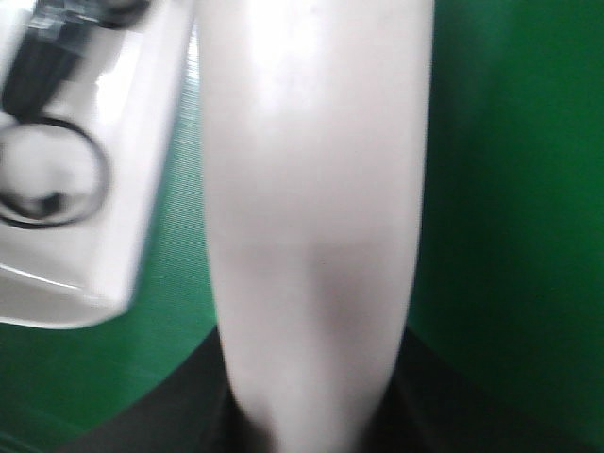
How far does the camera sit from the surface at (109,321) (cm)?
Around 28.6 cm.
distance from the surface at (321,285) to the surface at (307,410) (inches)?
0.8 in
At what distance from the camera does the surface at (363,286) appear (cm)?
Estimated at 7.8 cm.
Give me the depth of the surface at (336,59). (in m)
Close to 0.068 m.
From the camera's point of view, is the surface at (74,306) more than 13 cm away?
Yes
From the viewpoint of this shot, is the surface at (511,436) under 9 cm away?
Yes
